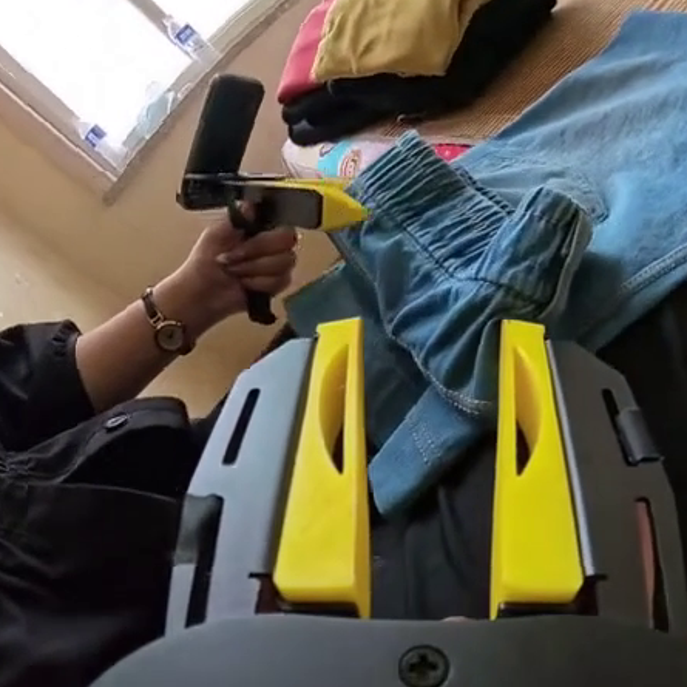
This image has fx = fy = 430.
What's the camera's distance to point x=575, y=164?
28.5 cm
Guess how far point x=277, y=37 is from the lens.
135.7 cm
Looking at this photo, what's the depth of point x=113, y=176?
140.4 cm
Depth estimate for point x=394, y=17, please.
46.4 cm
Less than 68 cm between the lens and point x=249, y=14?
no
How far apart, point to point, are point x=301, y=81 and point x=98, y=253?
113.8 cm
